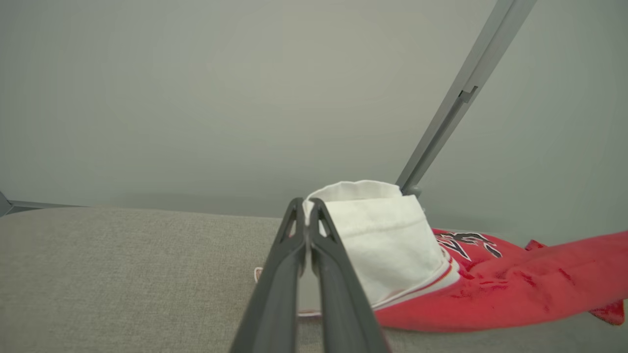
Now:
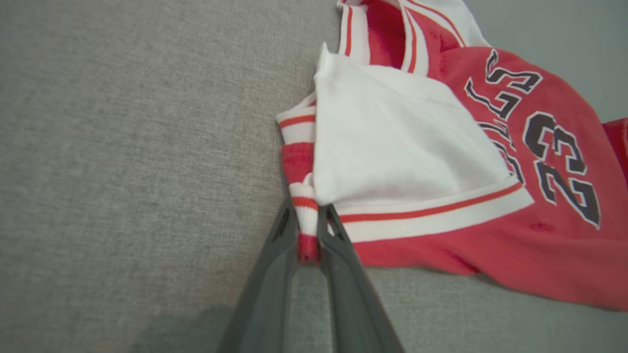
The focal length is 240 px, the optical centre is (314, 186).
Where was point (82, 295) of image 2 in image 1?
out of view
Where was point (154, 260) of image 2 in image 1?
out of view
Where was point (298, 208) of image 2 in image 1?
moved
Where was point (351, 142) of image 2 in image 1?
out of view
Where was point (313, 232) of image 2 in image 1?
moved
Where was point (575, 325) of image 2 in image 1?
out of view
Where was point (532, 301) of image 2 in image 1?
out of view
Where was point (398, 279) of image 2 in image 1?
out of view
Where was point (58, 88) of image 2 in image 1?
out of view
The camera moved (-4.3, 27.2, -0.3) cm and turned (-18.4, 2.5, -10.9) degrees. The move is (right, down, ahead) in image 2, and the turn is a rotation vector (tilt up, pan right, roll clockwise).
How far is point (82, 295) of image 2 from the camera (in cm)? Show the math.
Match in image 1: out of view, so can't triangulate
Estimated depth ≈ 7.2 cm
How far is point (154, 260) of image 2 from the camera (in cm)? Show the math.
Match in image 1: out of view, so can't triangulate
Estimated depth ≈ 8.1 cm
